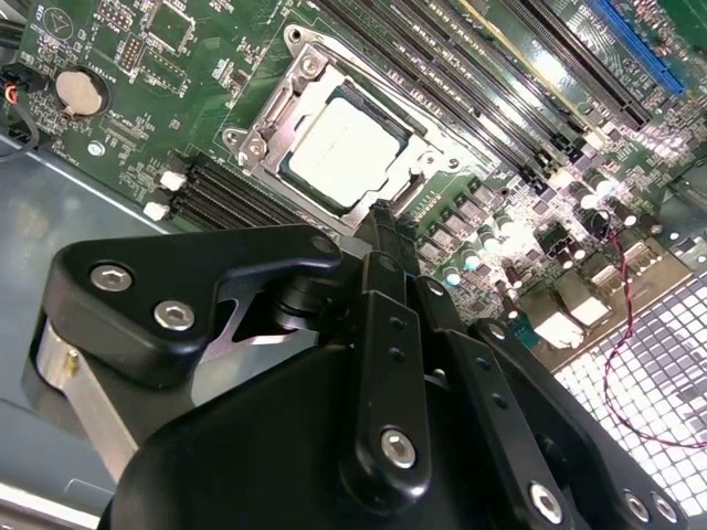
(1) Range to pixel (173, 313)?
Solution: about 7.2 cm
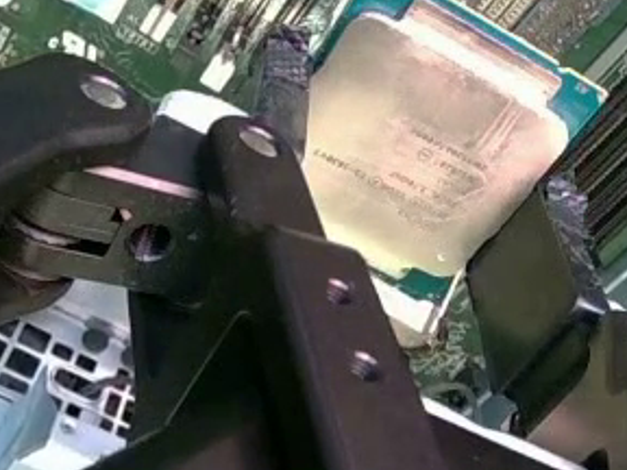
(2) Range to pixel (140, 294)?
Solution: about 11.1 cm
